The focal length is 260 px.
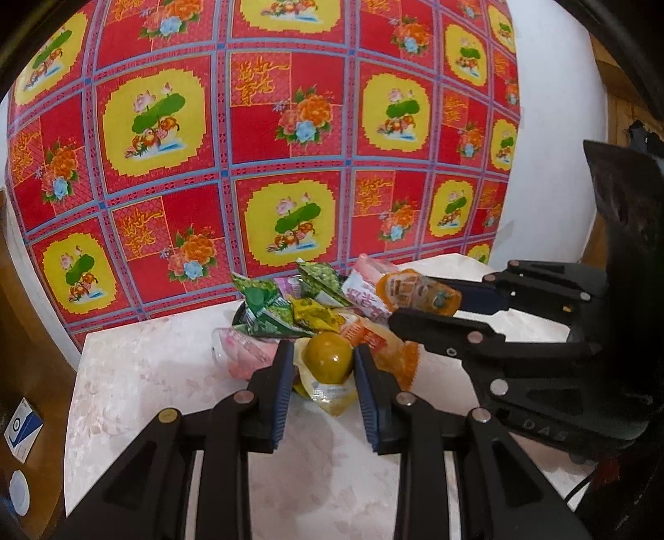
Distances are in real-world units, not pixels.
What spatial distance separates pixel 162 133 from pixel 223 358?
0.737ft

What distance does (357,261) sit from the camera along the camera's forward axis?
25.9 centimetres

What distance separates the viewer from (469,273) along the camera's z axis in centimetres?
36.0

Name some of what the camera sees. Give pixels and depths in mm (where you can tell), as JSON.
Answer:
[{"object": "dark plate", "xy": [239, 316]}, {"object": "marble table", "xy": [166, 374], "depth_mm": 206}, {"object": "yellow jelly cup", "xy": [328, 360], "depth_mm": 113}]

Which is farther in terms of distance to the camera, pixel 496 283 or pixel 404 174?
pixel 404 174

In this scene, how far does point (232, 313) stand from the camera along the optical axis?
290 millimetres

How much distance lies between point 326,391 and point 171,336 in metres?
0.223

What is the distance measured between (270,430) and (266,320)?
11.8cm

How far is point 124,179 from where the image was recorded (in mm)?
191

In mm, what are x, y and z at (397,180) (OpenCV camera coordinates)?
(109, -147, 329)

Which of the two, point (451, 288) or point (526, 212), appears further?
point (526, 212)

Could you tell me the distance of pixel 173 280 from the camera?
11.01 inches

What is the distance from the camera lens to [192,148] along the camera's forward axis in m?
0.210

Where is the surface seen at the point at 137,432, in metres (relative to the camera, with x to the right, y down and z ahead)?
(-0.159, 0.129, 0.148)

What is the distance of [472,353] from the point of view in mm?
87

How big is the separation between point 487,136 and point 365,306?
40.9 centimetres

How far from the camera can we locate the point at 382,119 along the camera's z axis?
269mm

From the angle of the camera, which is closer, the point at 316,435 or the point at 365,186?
the point at 316,435
